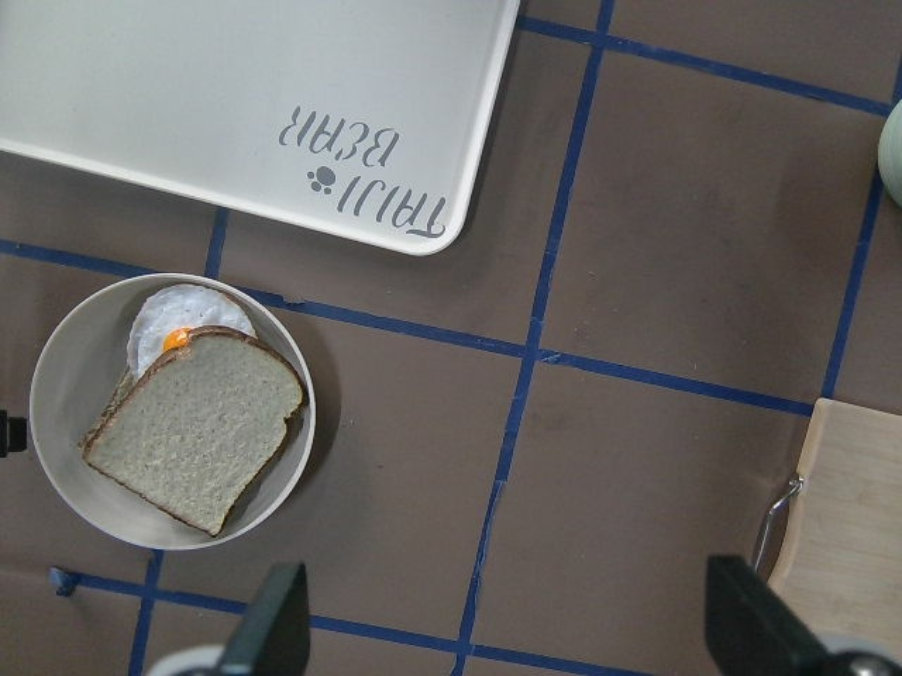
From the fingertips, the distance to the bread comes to 0.355 m.
